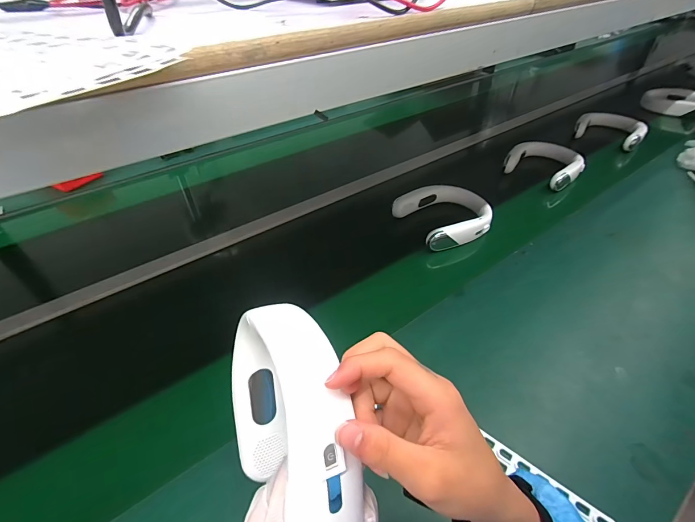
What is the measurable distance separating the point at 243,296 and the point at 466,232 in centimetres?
58.0

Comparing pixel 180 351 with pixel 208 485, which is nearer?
pixel 208 485

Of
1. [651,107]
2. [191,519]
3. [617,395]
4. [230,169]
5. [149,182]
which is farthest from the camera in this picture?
[651,107]

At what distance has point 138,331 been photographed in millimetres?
772

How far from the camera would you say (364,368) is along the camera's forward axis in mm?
207

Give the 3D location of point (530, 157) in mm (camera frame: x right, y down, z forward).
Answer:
(549, -310, 1052)

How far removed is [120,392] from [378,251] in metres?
0.657

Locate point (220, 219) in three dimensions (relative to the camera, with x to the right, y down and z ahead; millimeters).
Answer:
(-518, -169, 1433)

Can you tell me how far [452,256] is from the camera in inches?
31.84

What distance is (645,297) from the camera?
2.039ft

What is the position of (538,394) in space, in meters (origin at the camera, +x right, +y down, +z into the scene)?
(0.279, 0.194, 0.512)

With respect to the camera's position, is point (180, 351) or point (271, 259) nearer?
point (180, 351)

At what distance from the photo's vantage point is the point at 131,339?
0.762 m

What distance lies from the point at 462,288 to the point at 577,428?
11.01 inches

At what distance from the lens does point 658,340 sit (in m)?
0.569

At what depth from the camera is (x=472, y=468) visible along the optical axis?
0.199m

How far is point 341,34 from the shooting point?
0.848ft

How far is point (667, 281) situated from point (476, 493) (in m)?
0.707

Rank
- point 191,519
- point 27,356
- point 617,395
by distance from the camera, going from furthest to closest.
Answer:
1. point 27,356
2. point 617,395
3. point 191,519

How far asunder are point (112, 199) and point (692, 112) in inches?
88.12

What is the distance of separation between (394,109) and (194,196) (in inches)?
37.69

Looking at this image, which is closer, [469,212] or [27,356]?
[27,356]

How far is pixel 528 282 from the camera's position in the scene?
26.11 inches
